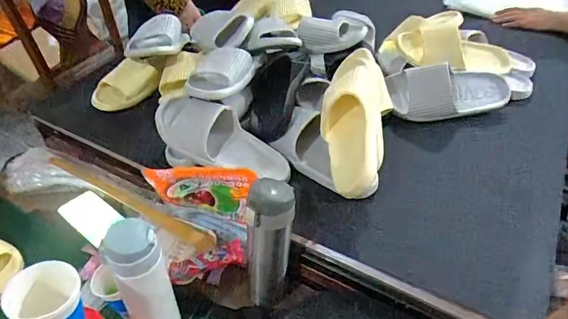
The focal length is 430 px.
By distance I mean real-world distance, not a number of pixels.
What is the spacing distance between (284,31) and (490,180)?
30.36 inches

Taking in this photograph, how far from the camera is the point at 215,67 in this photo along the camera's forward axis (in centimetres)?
78.7

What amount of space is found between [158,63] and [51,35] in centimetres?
115.4

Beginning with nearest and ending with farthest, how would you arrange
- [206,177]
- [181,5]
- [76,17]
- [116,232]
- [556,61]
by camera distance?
[116,232], [206,177], [181,5], [556,61], [76,17]

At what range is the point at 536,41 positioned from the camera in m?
1.21

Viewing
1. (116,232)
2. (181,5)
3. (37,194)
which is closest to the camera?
(116,232)

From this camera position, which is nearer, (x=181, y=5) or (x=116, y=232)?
(x=116, y=232)

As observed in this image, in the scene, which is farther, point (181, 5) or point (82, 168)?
point (181, 5)

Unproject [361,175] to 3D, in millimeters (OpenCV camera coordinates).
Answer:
(127, 26, 705)

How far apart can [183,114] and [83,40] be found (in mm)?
1250

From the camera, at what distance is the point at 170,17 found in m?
0.96

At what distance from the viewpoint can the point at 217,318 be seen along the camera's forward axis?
675 mm

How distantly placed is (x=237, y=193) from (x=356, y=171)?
0.662 feet

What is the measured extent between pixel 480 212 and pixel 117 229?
1.08 metres

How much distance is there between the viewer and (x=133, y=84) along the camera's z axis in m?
0.89

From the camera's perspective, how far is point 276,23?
2.953 feet

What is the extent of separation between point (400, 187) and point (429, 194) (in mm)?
123

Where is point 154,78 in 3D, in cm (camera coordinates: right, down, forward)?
(-27.7, -17.4, 91.1)

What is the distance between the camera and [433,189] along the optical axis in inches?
47.70

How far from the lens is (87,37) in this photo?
1.72 meters

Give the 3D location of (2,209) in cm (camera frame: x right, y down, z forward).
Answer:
(-56.1, 9.9, 84.9)

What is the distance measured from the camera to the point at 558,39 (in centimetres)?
120.2

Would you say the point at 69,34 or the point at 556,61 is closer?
the point at 556,61
